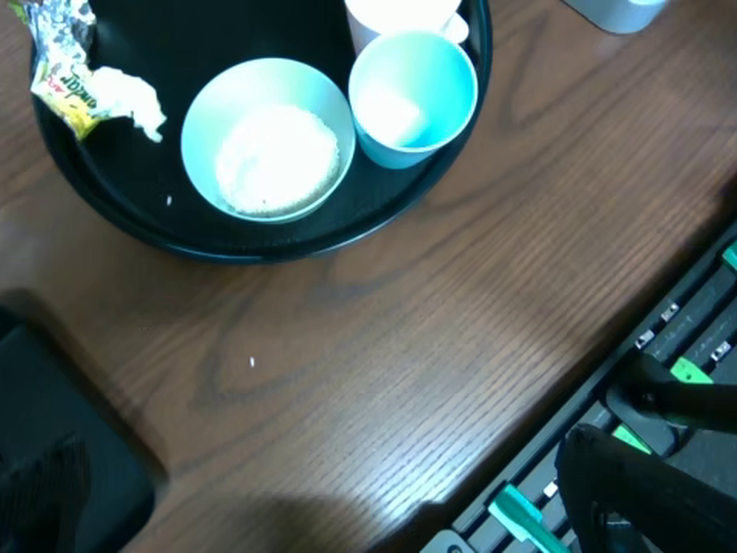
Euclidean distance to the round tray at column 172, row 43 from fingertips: 40.5 centimetres
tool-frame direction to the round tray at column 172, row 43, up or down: up
